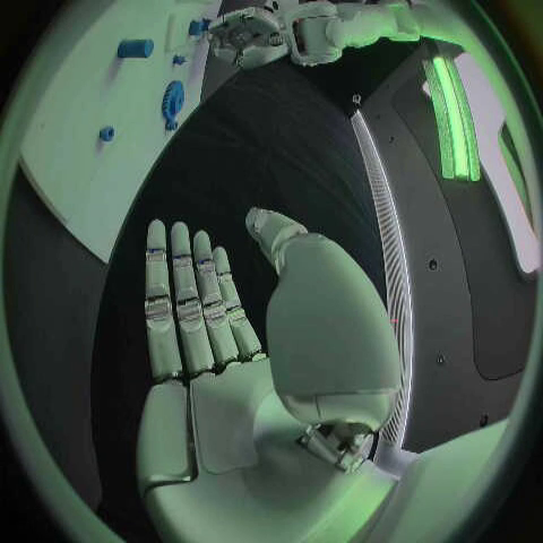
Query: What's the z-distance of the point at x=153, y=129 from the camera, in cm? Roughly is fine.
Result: 17 cm.
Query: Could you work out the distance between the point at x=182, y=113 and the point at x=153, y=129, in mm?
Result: 115 mm.
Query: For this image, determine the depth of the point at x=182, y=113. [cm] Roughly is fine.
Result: 24 cm.
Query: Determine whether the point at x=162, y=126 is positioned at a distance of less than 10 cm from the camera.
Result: No.
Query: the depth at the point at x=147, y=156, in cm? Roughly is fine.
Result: 19 cm.
